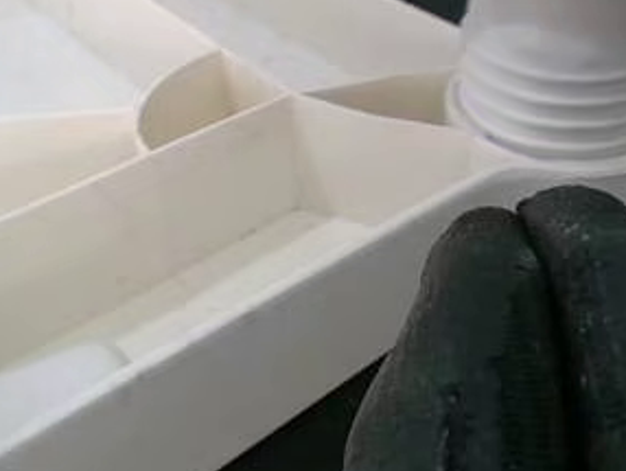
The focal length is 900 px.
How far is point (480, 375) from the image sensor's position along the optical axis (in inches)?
2.60

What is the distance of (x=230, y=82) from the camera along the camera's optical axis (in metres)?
0.260

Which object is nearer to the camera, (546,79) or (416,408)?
(416,408)

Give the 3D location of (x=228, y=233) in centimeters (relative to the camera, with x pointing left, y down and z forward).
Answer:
(2.1, -0.1, 24.2)

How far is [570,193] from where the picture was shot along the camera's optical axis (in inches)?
3.53

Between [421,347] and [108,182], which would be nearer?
[421,347]

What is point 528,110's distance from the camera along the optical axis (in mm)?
198

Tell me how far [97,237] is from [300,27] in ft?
0.458

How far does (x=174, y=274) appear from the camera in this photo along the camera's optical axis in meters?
0.236

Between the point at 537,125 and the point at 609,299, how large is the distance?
0.442ft

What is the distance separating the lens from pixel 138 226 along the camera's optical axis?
0.731ft

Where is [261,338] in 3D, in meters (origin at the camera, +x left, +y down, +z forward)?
(0.009, 0.019, 0.177)

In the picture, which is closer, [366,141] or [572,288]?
[572,288]

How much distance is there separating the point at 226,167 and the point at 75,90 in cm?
10.6

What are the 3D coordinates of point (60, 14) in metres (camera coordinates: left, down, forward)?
(0.092, -0.082, 0.345)

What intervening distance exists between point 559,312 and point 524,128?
0.433 ft

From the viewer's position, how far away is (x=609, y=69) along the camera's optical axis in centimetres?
19.2

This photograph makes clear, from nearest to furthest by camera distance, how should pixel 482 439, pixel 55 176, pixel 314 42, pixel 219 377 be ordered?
1. pixel 482 439
2. pixel 219 377
3. pixel 55 176
4. pixel 314 42

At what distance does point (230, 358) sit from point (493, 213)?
0.300 feet

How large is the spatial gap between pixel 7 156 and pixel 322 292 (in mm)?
100

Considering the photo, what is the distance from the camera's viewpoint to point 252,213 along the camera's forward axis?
24.4 cm

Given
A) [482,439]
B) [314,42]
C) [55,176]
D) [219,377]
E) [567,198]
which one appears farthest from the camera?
[314,42]

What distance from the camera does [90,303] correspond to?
0.225 meters
